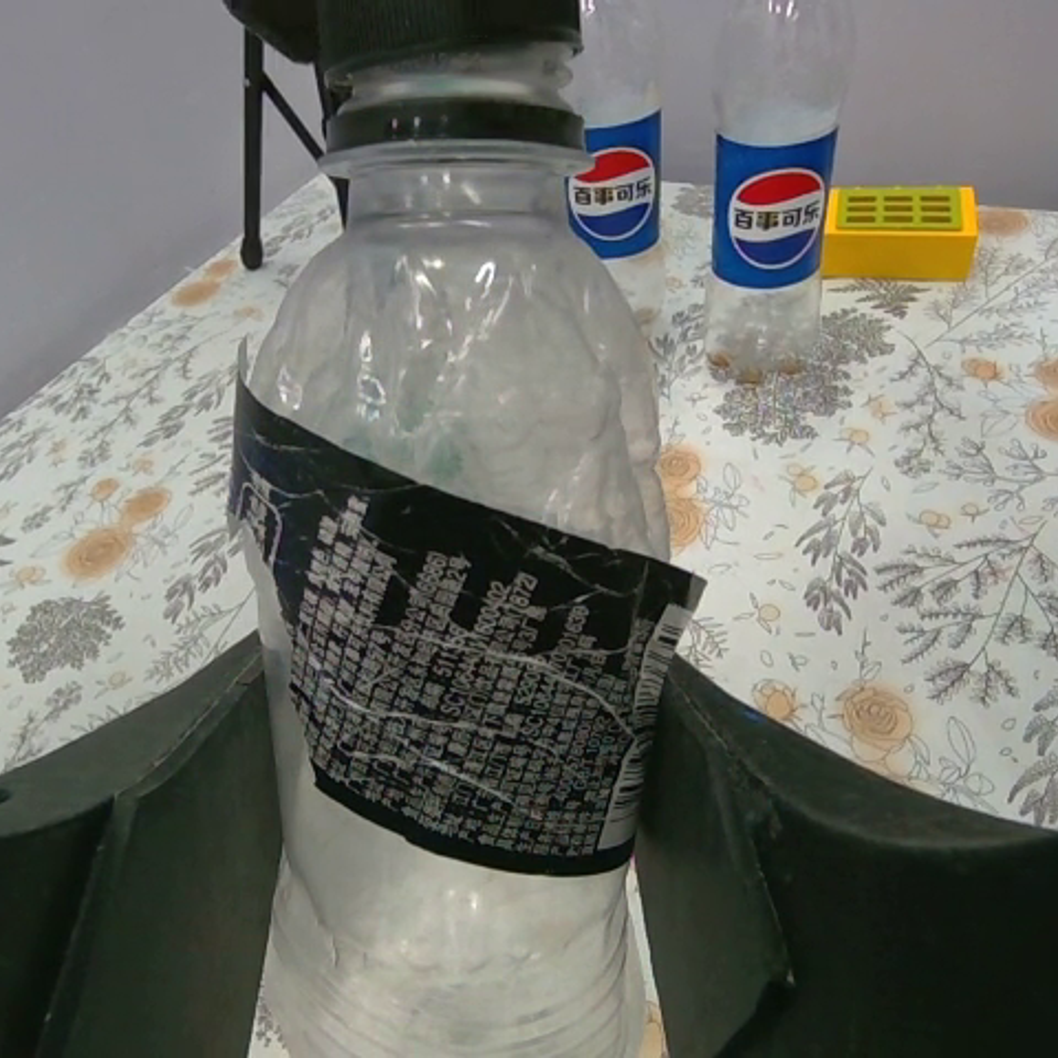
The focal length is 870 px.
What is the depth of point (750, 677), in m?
0.369
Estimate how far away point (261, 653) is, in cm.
12.2
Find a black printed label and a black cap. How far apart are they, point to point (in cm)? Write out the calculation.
Black printed label: pixel (481, 655), depth ≈ 9.3 cm
Black cap: pixel (380, 42), depth ≈ 8.9 cm
Difference in the image plane ≈ 6.5 cm
Depth difference = 9.3 - 8.9 = 0.4 cm
Distance = √(difference in the image plane² + depth difference²) = √(6.5² + 0.4²) = 6.5 cm
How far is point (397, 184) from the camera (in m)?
0.092
